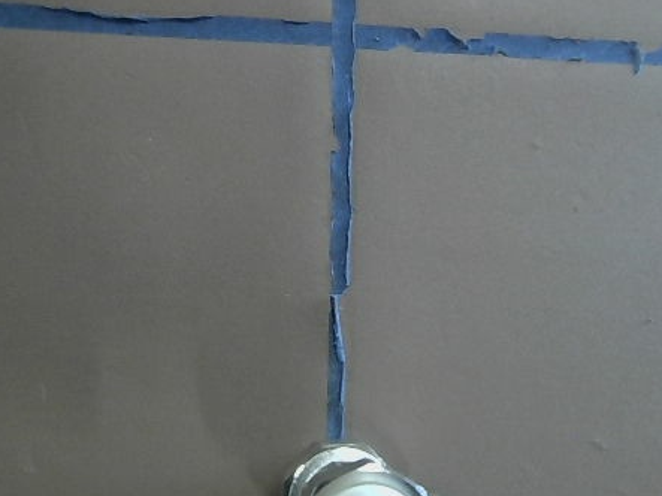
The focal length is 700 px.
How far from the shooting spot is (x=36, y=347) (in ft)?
0.86

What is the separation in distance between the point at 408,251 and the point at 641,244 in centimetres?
10.0

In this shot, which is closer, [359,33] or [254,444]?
[254,444]

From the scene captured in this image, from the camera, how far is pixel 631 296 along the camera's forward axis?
28.5 cm

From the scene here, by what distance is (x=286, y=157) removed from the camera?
280 mm

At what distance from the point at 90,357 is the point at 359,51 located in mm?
160

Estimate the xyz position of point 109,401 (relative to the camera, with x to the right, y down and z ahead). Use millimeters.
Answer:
(-83, 58, 263)

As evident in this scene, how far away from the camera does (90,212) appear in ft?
0.89

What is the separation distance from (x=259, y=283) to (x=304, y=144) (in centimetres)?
5.8

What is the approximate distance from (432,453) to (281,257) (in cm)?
9.8

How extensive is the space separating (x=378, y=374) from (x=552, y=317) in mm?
76

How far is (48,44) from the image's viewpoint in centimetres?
27.7

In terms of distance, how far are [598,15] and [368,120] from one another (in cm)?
11.1

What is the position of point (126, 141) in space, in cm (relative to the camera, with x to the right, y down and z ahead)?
(-7.9, -4.1, 27.5)

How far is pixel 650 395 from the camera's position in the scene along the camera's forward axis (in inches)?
11.05

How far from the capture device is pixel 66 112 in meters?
0.28

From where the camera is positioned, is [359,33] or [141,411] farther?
[359,33]

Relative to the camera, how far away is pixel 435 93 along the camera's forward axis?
0.944 ft

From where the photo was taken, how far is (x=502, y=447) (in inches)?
10.76

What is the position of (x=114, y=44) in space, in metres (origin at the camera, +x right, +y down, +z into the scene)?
(-0.084, -0.079, 0.279)
